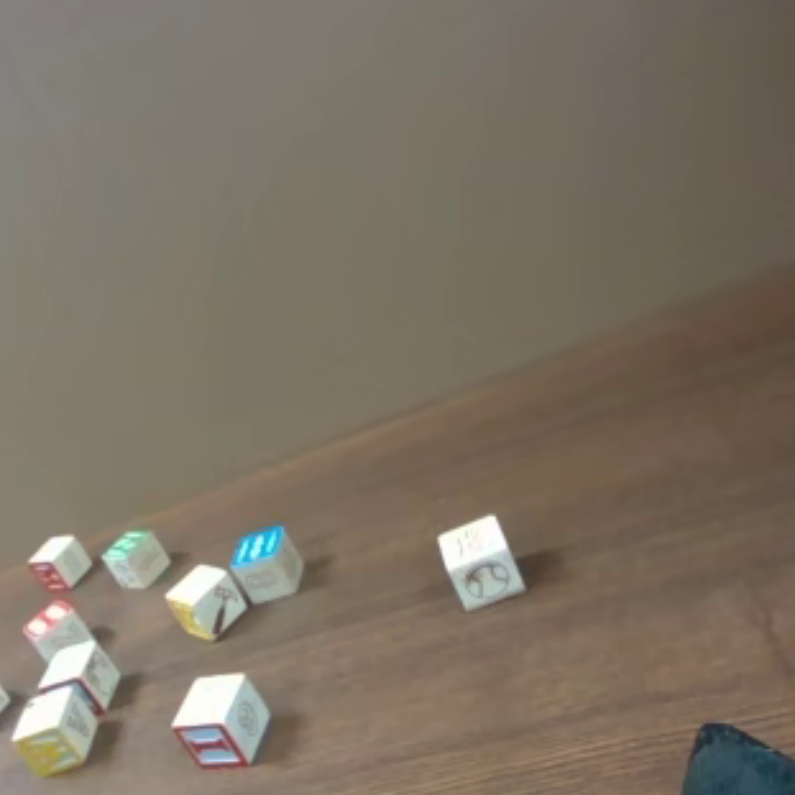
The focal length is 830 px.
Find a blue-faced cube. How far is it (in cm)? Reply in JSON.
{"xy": [267, 563], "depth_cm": 47.4}
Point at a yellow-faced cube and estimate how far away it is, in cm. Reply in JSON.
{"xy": [54, 729], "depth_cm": 42.3}
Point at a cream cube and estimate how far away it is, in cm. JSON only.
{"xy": [221, 727], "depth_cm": 36.5}
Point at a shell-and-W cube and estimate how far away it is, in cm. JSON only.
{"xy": [134, 558], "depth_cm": 56.9}
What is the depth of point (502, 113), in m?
0.53
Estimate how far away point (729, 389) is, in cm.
45.6
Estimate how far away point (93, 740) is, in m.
0.45
